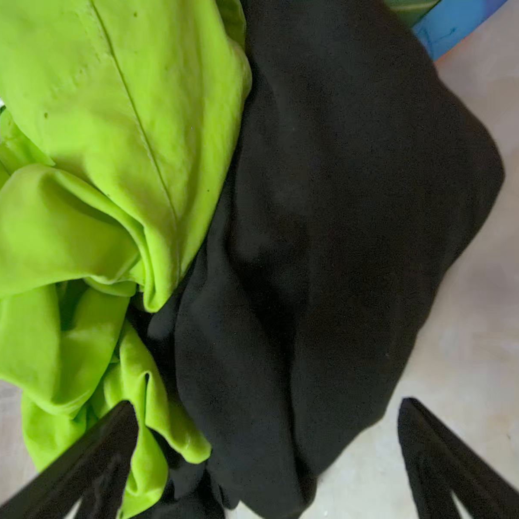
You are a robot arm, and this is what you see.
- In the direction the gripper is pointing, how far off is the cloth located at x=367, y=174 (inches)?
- Approximately 1.6 in
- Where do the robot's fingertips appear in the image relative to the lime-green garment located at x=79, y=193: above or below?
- Below
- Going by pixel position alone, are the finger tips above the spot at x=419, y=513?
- Yes
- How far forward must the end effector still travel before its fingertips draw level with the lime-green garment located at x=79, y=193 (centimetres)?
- Approximately 4.8 cm
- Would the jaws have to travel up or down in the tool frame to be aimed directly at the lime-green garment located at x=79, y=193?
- Up
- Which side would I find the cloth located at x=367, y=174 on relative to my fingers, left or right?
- Right
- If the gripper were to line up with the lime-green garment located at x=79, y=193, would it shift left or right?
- Left
